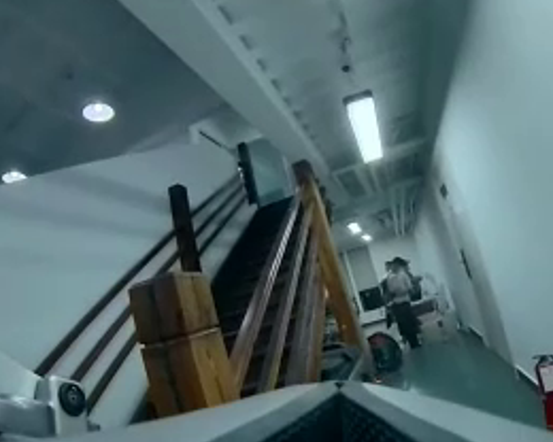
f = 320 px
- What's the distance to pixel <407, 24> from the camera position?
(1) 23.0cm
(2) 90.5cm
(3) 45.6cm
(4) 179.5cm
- 4
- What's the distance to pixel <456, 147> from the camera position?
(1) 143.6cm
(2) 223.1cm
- 2
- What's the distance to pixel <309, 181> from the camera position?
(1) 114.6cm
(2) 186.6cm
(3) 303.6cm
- 3
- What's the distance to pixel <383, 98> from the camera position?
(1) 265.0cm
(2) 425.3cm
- 1
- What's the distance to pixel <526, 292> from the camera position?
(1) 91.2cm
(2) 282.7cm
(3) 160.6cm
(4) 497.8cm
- 3
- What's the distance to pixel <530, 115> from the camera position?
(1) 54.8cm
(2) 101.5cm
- 2
